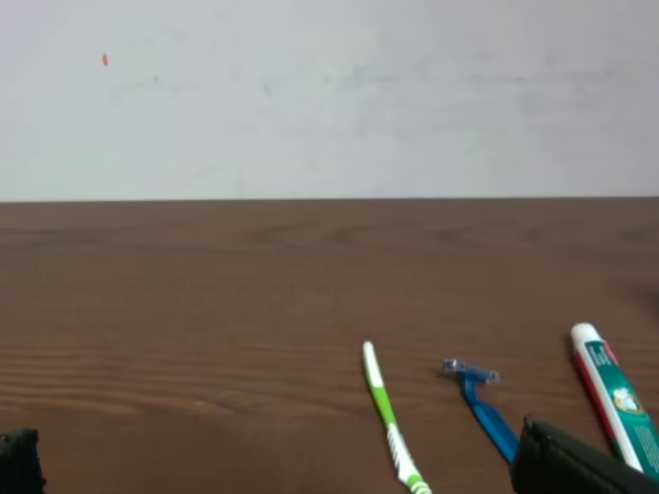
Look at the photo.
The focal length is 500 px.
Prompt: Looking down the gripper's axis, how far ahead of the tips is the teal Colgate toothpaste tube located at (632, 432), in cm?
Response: 14.2 centimeters

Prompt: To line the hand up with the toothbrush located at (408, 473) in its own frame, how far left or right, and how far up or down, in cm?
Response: Right: 7.8 centimeters, down: 14.4 centimeters

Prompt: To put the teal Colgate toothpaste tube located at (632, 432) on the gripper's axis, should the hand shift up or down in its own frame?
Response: Down

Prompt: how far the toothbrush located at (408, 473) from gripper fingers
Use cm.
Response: 20.6 centimeters

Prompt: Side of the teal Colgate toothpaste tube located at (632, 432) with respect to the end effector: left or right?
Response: Right

